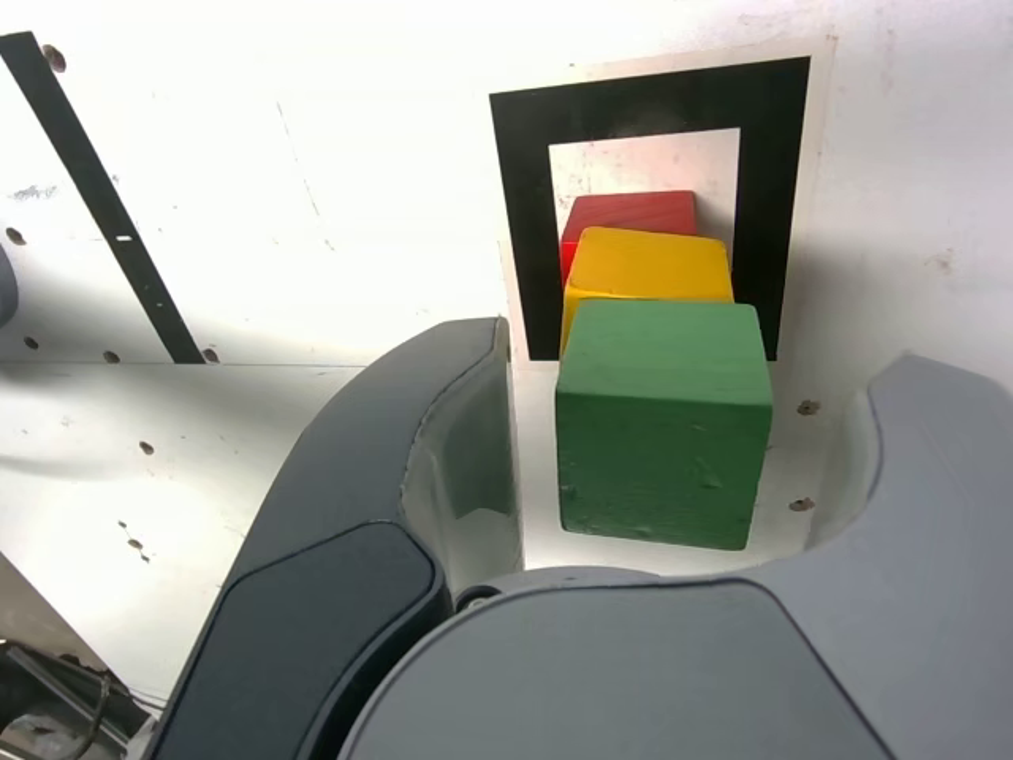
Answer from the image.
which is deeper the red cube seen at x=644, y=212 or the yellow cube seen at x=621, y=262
the red cube

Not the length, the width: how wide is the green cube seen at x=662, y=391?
1.5 in

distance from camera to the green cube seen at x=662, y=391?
4.4 in

